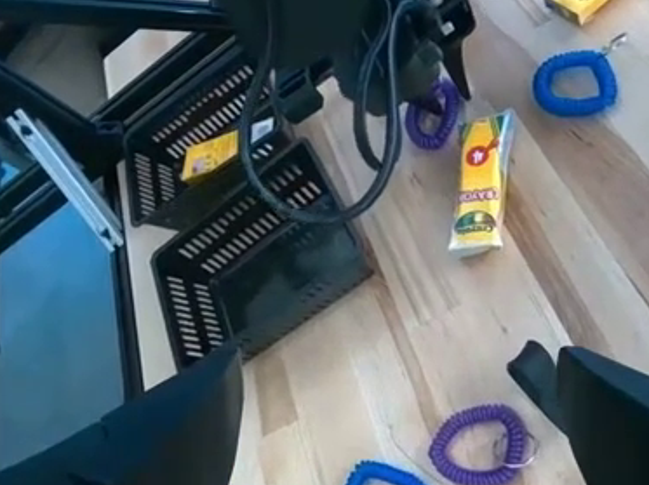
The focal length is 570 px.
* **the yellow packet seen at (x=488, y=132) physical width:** 3 cm.
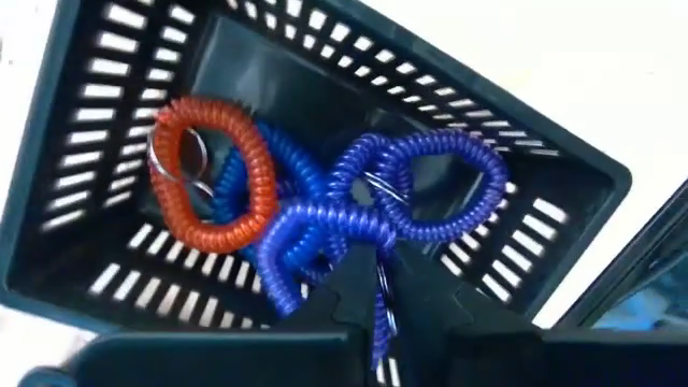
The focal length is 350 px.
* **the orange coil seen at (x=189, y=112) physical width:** 4 cm.
